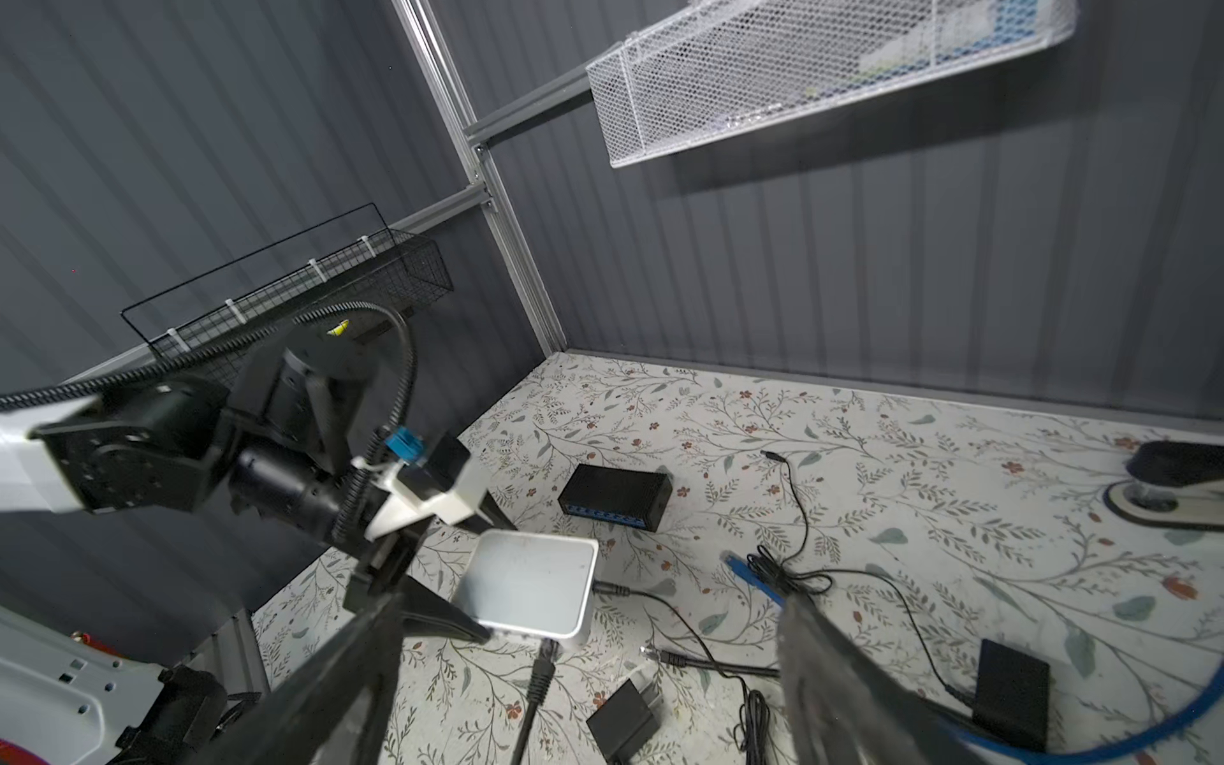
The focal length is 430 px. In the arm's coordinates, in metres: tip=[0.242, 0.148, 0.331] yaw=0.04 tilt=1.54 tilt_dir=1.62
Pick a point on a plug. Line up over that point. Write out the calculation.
Plug: at (542, 655)
Where the gripper would land: below the image
Error right in the image ~ -0.097 m
Error up in the image ~ 0.111 m
Image right, in the arm's axes = (cos(yaw), sin(yaw)) = (cos(0.04), sin(0.04)) = (0.999, 0.040)
Image up, in the arm's axes = (-sin(yaw), cos(yaw)) = (-0.040, 0.999)
Move = error right * image right + error up * image up = -0.097 * (0.999, 0.040) + 0.111 * (-0.040, 0.999) = (-0.101, 0.107) m
Goal = tip + move = (0.242, 0.148) + (-0.101, 0.107) = (0.141, 0.255) m
Distance to move = sqrt((-0.101)**2 + 0.107**2) = 0.147 m
Lined up before the move (within 0.02 m)? 0.147 >= 0.02, so no
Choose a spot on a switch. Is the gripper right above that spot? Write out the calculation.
Switch: at (530, 590)
Where the gripper would land: below the image
Error right in the image ~ -0.104 m
Error up in the image ~ 0.148 m
Image right, in the arm's axes = (cos(yaw), sin(yaw)) = (cos(0.04), sin(0.04)) = (0.999, 0.040)
Image up, in the arm's axes = (-sin(yaw), cos(yaw)) = (-0.040, 0.999)
Move = error right * image right + error up * image up = -0.104 * (0.999, 0.040) + 0.148 * (-0.040, 0.999) = (-0.110, 0.144) m
Goal = tip + move = (0.242, 0.148) + (-0.110, 0.144) = (0.132, 0.292) m
Distance to move = sqrt((-0.110)**2 + 0.144**2) = 0.181 m
Lined up (within 0.02 m)? 0.181 >= 0.02, so no
